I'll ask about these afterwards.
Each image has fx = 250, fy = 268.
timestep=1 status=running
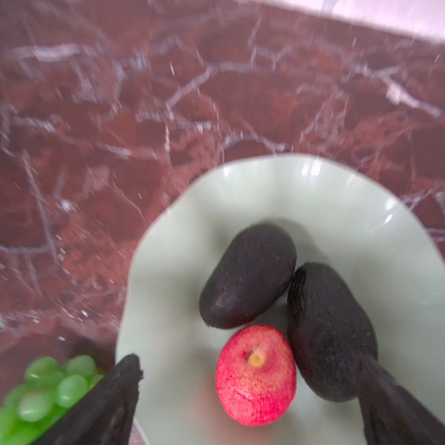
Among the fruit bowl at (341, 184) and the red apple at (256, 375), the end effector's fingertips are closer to the red apple.
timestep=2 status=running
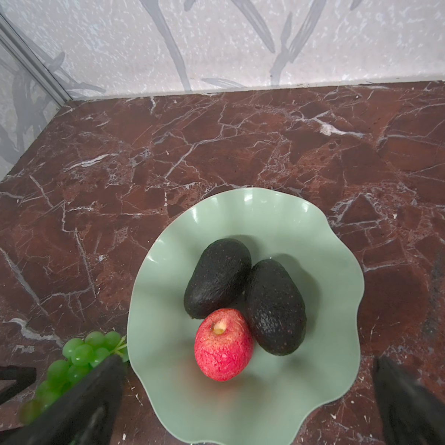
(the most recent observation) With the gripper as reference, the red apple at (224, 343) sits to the left.
